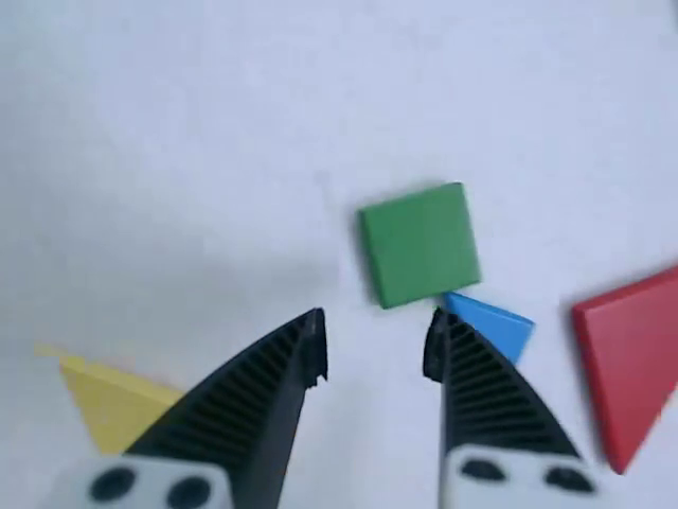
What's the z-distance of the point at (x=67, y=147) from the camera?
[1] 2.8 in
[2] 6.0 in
2

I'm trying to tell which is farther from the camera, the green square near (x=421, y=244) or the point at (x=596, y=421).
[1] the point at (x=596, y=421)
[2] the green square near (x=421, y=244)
1

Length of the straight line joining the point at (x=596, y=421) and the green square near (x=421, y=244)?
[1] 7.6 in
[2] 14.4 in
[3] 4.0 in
3

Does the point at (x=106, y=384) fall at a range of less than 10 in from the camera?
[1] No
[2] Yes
2

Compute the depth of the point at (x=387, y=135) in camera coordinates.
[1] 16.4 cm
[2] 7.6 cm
1

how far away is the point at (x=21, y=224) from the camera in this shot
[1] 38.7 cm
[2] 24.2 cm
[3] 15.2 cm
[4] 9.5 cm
3

